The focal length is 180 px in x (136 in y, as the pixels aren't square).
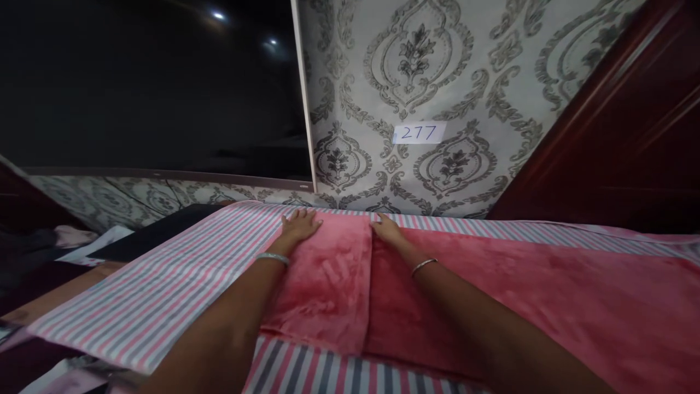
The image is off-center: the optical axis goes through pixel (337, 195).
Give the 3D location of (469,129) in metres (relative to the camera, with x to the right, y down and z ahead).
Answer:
(0.346, -0.231, 0.460)

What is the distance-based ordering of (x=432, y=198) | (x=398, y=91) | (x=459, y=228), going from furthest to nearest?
(x=432, y=198), (x=459, y=228), (x=398, y=91)

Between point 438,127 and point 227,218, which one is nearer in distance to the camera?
point 438,127

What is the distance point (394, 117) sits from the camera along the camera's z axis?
1.534 feet

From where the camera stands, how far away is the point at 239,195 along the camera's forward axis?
0.769 metres

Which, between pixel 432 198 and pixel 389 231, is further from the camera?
pixel 432 198

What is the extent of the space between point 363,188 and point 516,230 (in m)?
0.506

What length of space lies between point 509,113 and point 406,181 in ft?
1.024

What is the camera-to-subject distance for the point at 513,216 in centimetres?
58.1

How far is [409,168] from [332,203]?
1.069 feet

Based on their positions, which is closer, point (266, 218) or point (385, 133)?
point (385, 133)

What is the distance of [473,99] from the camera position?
417 millimetres

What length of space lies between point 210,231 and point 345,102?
0.642m

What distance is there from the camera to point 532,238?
524 millimetres

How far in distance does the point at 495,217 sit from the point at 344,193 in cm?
53.7

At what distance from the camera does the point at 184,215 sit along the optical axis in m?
0.753

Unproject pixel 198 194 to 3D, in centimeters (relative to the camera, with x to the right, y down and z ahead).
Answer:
(-64.1, -1.7, 81.3)

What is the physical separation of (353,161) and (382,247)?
34.8 cm

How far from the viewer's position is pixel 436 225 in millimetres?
570

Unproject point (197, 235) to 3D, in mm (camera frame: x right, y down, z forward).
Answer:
(-436, 155, 549)

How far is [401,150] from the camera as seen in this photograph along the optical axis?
52.2 centimetres

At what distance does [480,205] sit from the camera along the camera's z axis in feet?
2.008

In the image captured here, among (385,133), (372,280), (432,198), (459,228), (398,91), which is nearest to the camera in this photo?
(372,280)
